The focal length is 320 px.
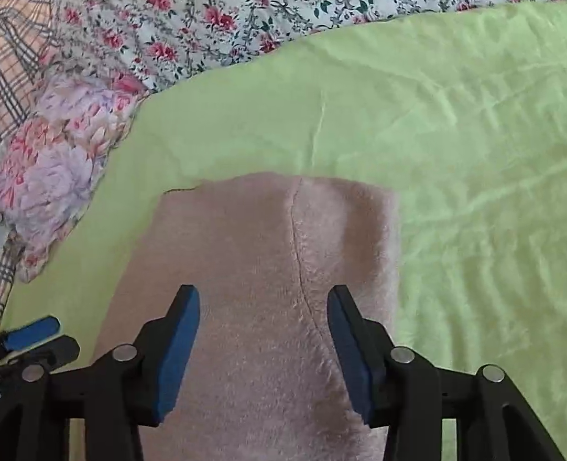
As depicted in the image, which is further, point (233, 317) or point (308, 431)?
point (233, 317)

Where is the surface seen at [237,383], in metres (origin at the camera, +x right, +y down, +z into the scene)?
(-0.024, 0.086, 0.165)

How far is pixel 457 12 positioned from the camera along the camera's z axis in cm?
28.0

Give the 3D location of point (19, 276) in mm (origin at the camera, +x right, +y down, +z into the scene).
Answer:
(-494, 97, 454)

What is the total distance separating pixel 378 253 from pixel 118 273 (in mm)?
308

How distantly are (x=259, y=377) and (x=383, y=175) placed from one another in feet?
0.65

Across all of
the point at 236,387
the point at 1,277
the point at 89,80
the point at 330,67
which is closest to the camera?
the point at 236,387

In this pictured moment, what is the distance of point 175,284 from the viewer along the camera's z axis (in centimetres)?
22.4

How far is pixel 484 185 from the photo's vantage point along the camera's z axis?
22.9 centimetres

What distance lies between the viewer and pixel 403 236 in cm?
24.2

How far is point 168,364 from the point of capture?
0.08 metres

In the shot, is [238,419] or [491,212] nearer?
[238,419]

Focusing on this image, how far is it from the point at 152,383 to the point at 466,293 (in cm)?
20.0

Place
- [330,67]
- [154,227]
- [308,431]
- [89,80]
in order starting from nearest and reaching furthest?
[308,431] < [154,227] < [330,67] < [89,80]

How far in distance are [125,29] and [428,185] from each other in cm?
54.7

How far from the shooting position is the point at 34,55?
0.46m

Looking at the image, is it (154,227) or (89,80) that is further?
(89,80)

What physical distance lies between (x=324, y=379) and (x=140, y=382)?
0.11 m

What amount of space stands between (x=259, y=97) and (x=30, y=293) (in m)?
0.49

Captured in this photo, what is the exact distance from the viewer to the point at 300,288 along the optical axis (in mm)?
192

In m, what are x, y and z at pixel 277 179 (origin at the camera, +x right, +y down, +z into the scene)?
(-0.004, -0.040, 0.252)

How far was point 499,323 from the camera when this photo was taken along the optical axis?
0.550 ft

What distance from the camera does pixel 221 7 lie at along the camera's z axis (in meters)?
0.36
